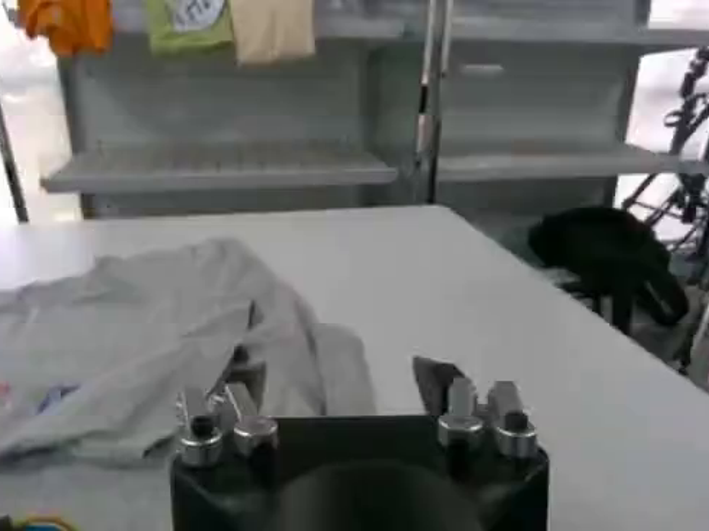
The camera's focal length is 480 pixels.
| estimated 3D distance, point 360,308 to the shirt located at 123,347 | 0.219 m |
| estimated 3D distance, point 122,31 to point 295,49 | 0.392 m |
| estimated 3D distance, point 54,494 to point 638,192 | 2.198 m |
